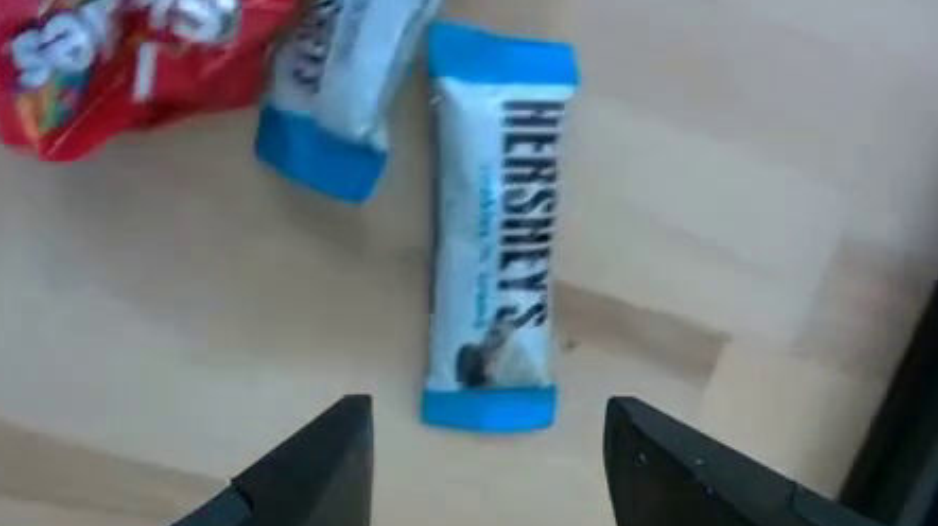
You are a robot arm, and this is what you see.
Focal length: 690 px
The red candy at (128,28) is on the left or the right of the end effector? left
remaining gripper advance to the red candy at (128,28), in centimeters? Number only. 5.2
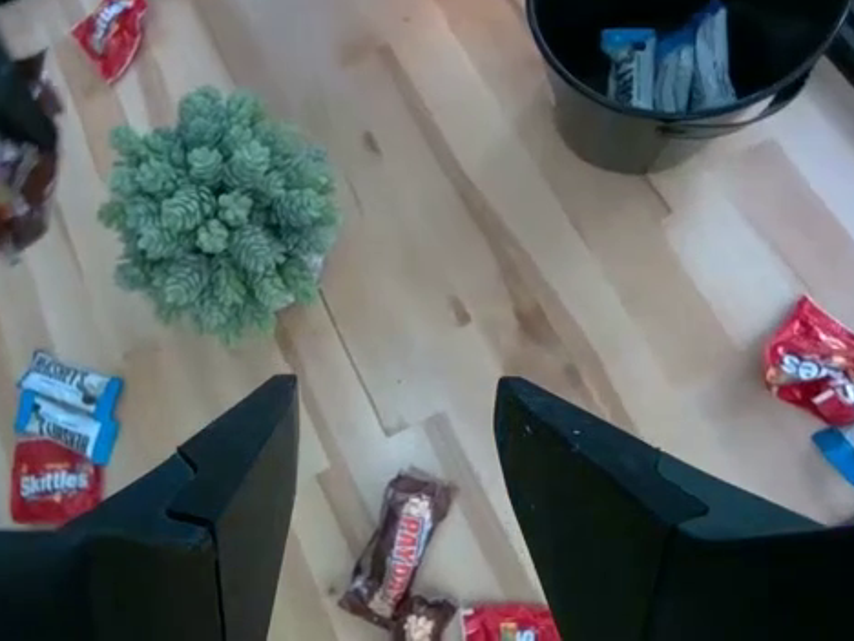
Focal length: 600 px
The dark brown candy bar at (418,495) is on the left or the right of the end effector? right
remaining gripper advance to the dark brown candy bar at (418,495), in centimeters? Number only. 21.0
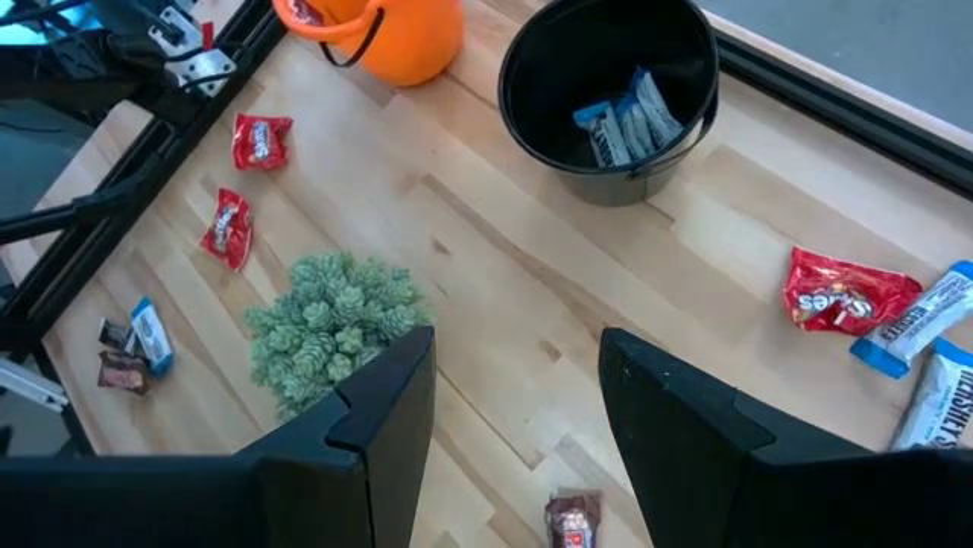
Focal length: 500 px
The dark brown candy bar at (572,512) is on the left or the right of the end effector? right
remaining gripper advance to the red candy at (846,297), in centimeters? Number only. 21.8
